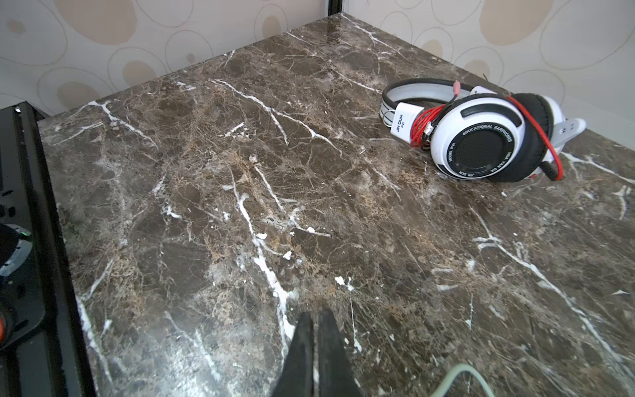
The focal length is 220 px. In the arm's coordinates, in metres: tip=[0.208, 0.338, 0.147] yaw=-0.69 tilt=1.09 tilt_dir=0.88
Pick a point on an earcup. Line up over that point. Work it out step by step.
Earcup: pixel (532, 152)
Spot straight below the gripper: (314, 347)
Error right in the image ≈ 0.240 m
Error up in the image ≈ 0.165 m
Image right, in the arm's axes = (cos(yaw), sin(yaw)) = (cos(-0.69), sin(-0.69)) = (0.771, -0.637)
Image up, in the arm's axes = (-sin(yaw), cos(yaw)) = (0.637, 0.771)
Move = error right * image right + error up * image up = 0.240 * (0.771, -0.637) + 0.165 * (0.637, 0.771) = (0.290, -0.026) m
Goal = tip + move = (0.208, 0.338) + (0.290, -0.026) = (0.498, 0.312) m
Distance to move = sqrt(0.290^2 + (-0.026)^2) = 0.291 m
Lined up to begin with (within 0.02 m)? 0.291 >= 0.02, so no
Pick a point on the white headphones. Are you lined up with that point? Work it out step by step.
White headphones: pixel (484, 138)
Spot straight below the gripper: (314, 347)
Error right in the image ≈ 0.194 m
Error up in the image ≈ 0.183 m
Image right, in the arm's axes = (cos(yaw), sin(yaw)) = (cos(-0.69), sin(-0.69)) = (0.771, -0.637)
Image up, in the arm's axes = (-sin(yaw), cos(yaw)) = (0.637, 0.771)
Move = error right * image right + error up * image up = 0.194 * (0.771, -0.637) + 0.183 * (0.637, 0.771) = (0.266, 0.018) m
Goal = tip + move = (0.208, 0.338) + (0.266, 0.018) = (0.474, 0.356) m
Distance to move = sqrt(0.266^2 + 0.018^2) = 0.267 m
Lined up (within 0.02 m)? 0.267 >= 0.02, so no
